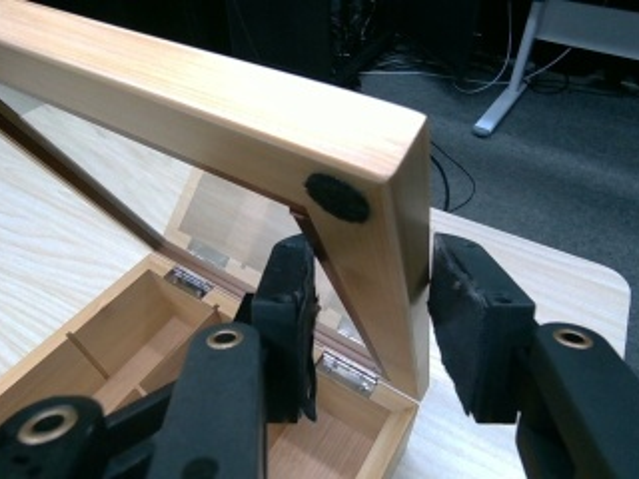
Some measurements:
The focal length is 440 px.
point (478, 102) depth (m): 1.78
distance from camera to the box @ (114, 338) (m): 0.33
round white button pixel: not in frame
viewer distance to point (588, 160) (m): 1.50
